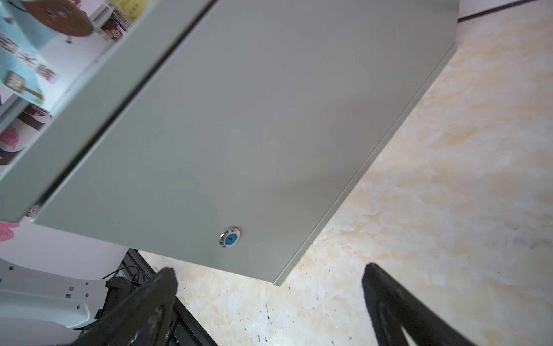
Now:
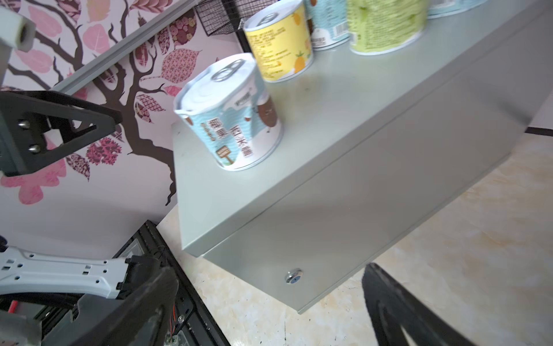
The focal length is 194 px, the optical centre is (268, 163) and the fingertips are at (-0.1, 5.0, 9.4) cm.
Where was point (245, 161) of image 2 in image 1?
[56, 89]
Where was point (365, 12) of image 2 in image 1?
out of view
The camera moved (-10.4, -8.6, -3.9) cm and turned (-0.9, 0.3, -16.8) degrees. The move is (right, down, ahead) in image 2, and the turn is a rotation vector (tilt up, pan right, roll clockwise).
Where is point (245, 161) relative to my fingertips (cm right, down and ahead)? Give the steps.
Match in image 1: (56, 89)
Lens distortion: small
Without the rotation = (56, 89) rotated by (0.9, -0.3, 16.8) degrees = (83, 26)
Parallax in x = 83 - 245 = -162 px
Pixels from centre = 83 - 268 = -185 px
Depth = (focal length · move right - pixels from centre · move ahead) / parallax = (194 · (-10.4) - (-185) · (-3.9)) / (-162) = (-2017.6 - 721.5) / (-162) = -2739.1 / (-162) = 16.9 cm
Right of the camera = (x - centre x) · depth / focal length = (245 - 268) · 16.9 / 194 = -2.0 cm
Down from the camera = (y - centre y) · depth / focal length = (161 - 163) · 16.9 / 194 = -0.2 cm
From the fingertips = (right, down, depth) - fingertips = (-2.0, -0.2, 16.9) - (-0.1, 5.0, 9.4) = (-1.9, -5.2, 7.5) cm
If I closed now, would that point be between the fingertips? no
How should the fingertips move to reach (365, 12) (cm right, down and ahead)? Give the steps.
Match in image 1: out of view, so can't triangulate
Estimated depth ≈ 18.5 cm
Right of the camera ≈ 9.3 cm
Down from the camera ≈ -13.6 cm
From the fingertips = (right, down, depth) - fingertips = (9.3, -13.6, 18.5) - (-0.1, 5.0, 9.4) = (9.4, -18.6, 9.1) cm
If I closed now, would that point be between the fingertips? no
